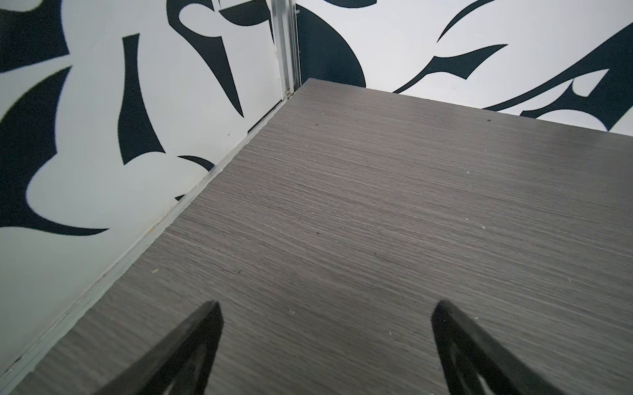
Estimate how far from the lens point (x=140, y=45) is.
22 centimetres

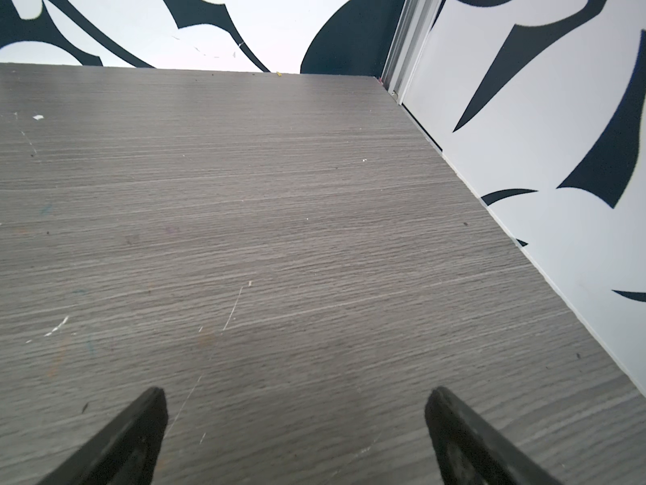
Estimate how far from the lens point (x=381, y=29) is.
42 centimetres

